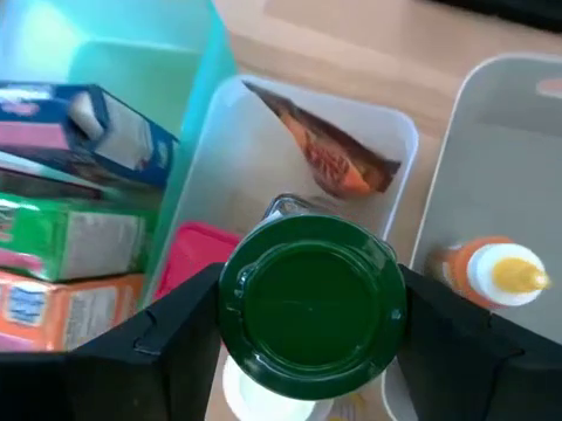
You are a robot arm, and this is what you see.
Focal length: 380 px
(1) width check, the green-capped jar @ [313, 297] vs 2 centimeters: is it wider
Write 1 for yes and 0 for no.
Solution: 1
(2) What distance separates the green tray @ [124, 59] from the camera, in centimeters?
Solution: 33.9 centimeters
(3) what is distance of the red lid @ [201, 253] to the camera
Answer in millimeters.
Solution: 213 millimeters
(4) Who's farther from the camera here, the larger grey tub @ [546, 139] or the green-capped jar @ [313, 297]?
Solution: the larger grey tub
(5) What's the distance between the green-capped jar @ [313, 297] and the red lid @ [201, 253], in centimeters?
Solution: 13.6 centimeters
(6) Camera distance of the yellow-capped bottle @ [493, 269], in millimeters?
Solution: 161 millimeters
